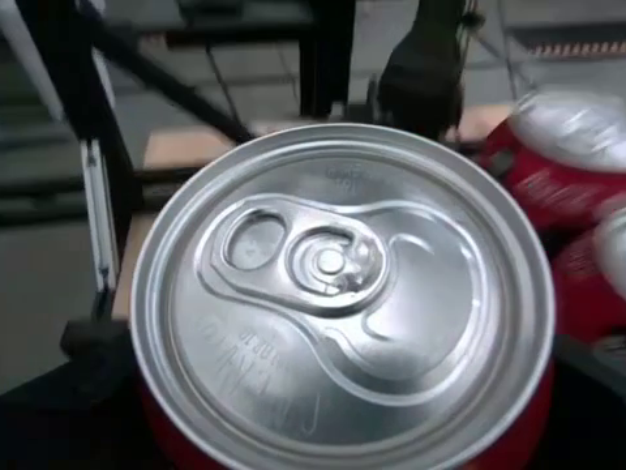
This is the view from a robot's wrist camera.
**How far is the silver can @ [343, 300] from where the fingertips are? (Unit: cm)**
4.1 centimeters

